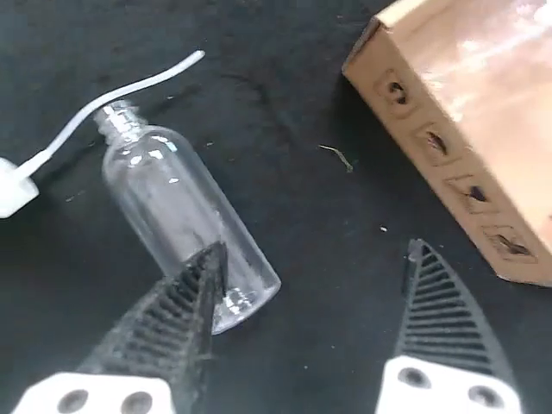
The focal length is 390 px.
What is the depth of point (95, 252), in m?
0.20
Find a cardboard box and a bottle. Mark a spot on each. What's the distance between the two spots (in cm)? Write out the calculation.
Cardboard box: pixel (481, 154), depth: about 18.0 cm
Bottle: pixel (166, 191), depth: about 17.9 cm
Offset in the image plane: about 14.5 cm
Depth offset = 18.0 - 17.9 = 0.1 cm
Total distance = sqrt(offset in the image plane^2 + depth offset^2) = sqrt(14.5^2 + 0.1^2) = 14.5 cm
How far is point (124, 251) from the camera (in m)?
0.20
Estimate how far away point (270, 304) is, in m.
0.21
